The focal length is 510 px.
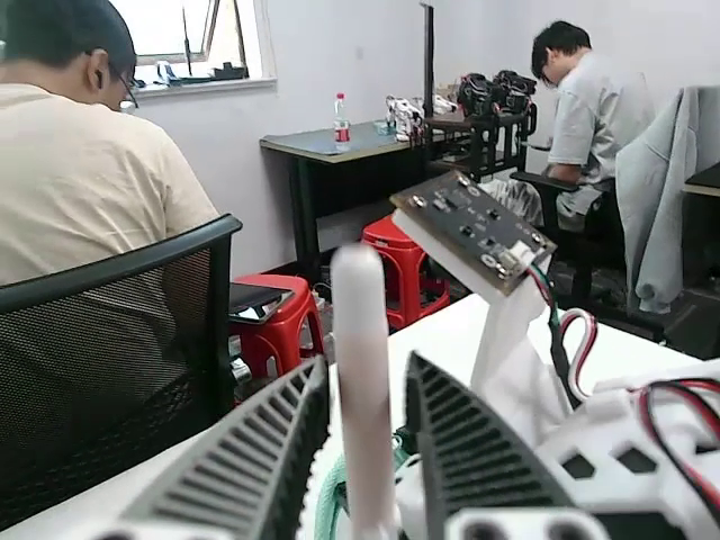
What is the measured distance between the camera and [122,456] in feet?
2.276

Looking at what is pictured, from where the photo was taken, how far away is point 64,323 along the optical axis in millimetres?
561

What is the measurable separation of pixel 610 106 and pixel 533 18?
920 millimetres

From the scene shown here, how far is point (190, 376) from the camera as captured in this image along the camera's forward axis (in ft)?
2.437

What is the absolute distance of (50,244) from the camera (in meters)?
0.662

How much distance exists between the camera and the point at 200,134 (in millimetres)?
2271

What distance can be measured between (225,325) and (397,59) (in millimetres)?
2433

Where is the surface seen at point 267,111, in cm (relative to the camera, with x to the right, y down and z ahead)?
(-44.5, -77.0, 243.8)

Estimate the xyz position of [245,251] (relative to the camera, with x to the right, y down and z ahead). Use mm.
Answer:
(-573, -107, 2549)

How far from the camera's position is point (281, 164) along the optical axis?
8.364ft

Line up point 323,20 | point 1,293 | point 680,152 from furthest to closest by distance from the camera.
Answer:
point 323,20, point 680,152, point 1,293

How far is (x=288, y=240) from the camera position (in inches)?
105.42

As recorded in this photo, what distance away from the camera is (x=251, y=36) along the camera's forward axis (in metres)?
2.310

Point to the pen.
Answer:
(360, 326)

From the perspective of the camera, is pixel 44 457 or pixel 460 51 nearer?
pixel 44 457

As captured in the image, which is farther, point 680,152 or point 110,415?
point 680,152

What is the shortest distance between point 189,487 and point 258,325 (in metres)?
1.439

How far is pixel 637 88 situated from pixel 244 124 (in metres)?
1.651
